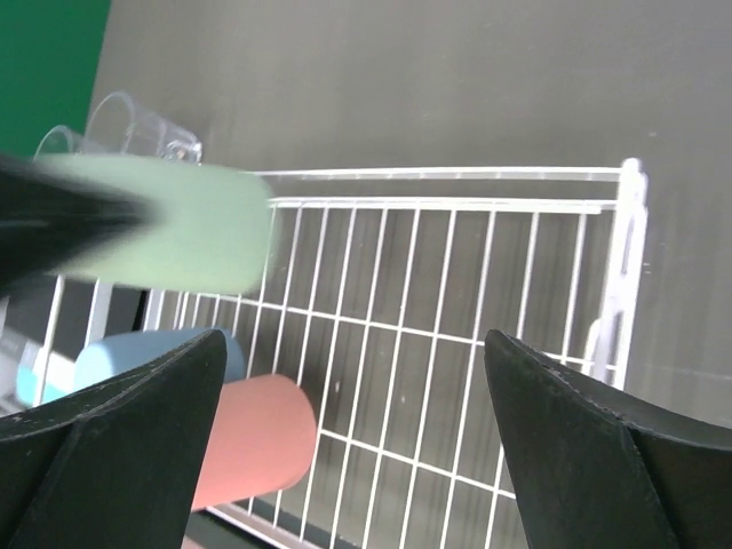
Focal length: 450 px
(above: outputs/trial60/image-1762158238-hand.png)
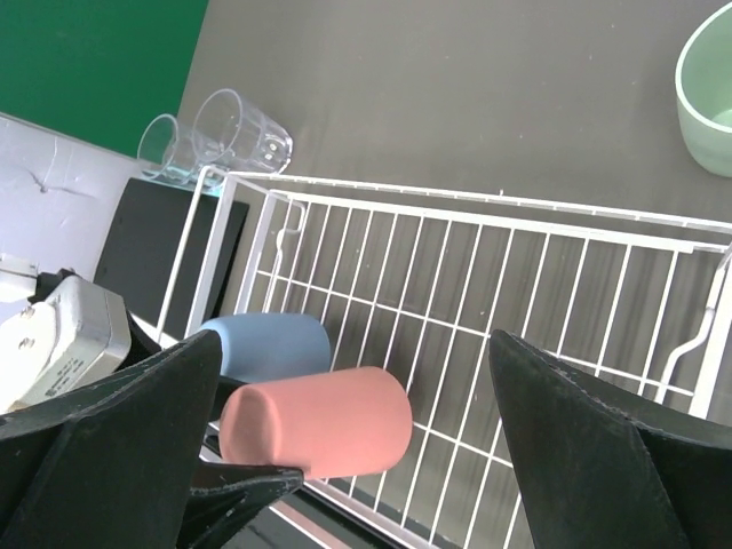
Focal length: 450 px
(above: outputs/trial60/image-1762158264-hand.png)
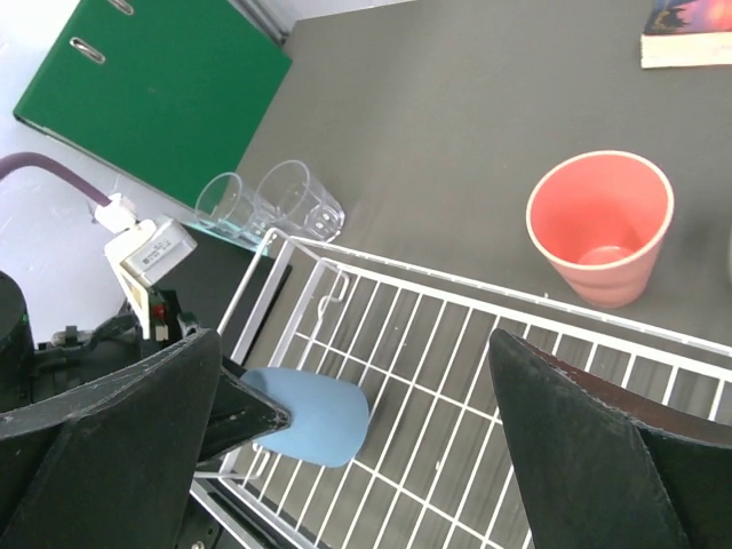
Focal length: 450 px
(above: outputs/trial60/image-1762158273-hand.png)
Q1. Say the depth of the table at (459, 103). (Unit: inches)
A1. 21.8 inches

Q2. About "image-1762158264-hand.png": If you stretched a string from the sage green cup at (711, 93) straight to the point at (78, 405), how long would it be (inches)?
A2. 15.3 inches

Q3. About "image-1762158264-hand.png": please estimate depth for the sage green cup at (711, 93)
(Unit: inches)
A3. 11.8 inches

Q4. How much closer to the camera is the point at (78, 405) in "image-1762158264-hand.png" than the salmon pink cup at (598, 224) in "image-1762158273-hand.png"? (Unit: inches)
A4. 11.5 inches

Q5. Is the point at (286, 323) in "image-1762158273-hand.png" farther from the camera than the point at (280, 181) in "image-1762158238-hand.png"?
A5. yes

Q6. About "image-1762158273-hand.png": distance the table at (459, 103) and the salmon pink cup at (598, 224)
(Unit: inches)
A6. 10.2 inches

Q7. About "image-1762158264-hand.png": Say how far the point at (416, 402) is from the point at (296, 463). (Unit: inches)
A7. 6.1 inches

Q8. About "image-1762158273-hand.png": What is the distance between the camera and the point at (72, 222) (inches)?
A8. 27.1 inches

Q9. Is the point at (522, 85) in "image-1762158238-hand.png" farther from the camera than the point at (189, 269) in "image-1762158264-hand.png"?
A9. no

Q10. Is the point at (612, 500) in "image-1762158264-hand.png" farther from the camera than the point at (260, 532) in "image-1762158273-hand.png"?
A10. no

